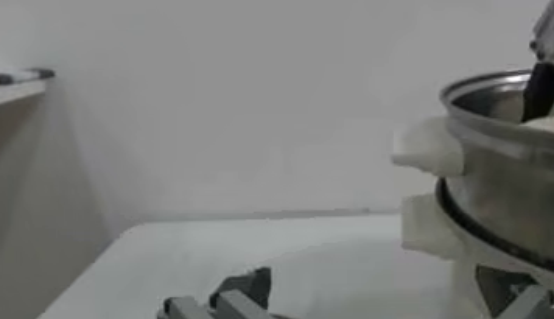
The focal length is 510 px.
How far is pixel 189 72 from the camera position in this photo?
0.694 metres

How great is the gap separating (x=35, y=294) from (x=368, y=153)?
0.547 meters

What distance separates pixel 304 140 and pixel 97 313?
0.322m

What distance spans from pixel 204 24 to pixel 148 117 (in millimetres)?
149

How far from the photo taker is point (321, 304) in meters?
0.511

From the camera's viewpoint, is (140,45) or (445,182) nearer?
(445,182)

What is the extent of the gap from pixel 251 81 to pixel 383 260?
0.288 metres

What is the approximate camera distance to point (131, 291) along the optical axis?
1.886 feet

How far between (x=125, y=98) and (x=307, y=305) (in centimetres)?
38.4

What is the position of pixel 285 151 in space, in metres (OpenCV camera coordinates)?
(0.014, -0.011, 0.706)

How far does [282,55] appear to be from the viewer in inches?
26.32

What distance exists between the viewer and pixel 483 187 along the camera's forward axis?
0.285m

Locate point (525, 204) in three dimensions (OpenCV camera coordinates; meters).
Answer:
(0.131, 0.024, 0.254)

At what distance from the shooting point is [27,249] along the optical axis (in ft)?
2.642

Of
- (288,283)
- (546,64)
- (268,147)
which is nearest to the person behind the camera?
(546,64)

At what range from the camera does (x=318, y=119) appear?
0.686 meters

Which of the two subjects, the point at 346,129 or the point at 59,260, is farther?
the point at 59,260

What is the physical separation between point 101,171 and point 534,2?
62.0 cm

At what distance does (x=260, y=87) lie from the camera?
2.249 feet

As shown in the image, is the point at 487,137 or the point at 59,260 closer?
the point at 487,137

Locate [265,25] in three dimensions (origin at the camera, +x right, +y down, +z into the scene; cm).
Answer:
(-1.3, -17.1, 66.1)

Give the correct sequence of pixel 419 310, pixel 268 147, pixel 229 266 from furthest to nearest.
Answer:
pixel 268 147, pixel 229 266, pixel 419 310

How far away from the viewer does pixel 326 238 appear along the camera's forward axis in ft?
2.133
